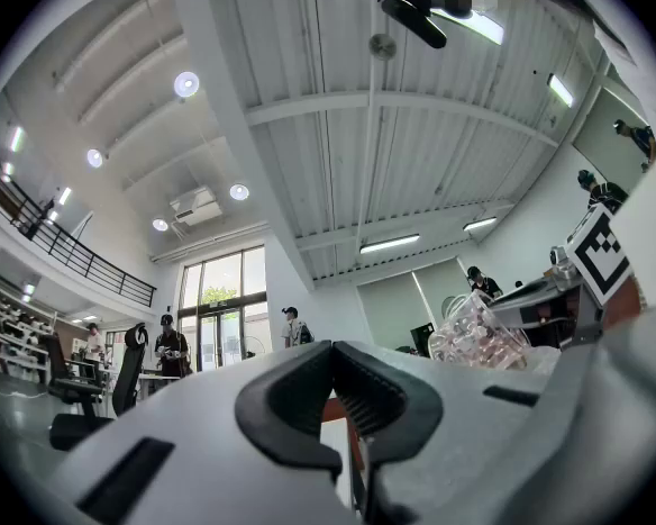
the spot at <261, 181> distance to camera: 1.56 metres
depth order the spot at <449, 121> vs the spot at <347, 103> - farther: the spot at <449, 121>
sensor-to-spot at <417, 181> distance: 2.34 metres
